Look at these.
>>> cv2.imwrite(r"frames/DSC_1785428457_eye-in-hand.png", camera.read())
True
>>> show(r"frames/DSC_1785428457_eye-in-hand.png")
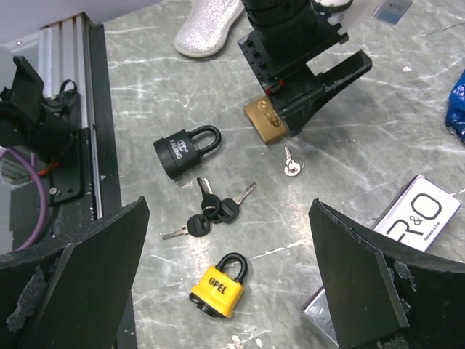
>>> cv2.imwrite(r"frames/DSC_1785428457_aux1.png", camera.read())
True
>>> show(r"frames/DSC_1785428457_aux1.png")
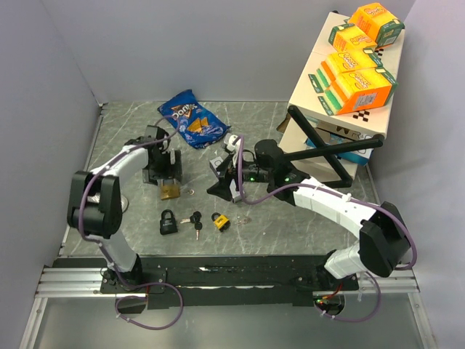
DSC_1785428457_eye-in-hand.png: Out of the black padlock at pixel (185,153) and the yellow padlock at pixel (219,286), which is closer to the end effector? the yellow padlock
